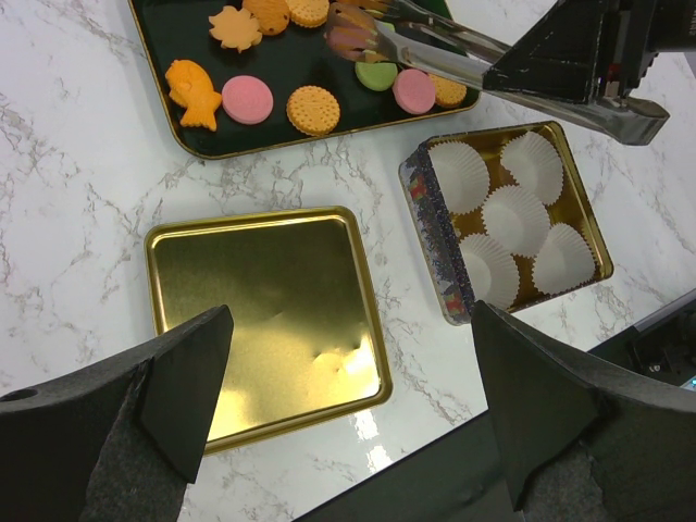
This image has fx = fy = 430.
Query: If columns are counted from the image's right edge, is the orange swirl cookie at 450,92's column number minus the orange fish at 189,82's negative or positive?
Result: negative
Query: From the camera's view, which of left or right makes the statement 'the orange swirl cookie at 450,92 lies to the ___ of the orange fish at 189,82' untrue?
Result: left
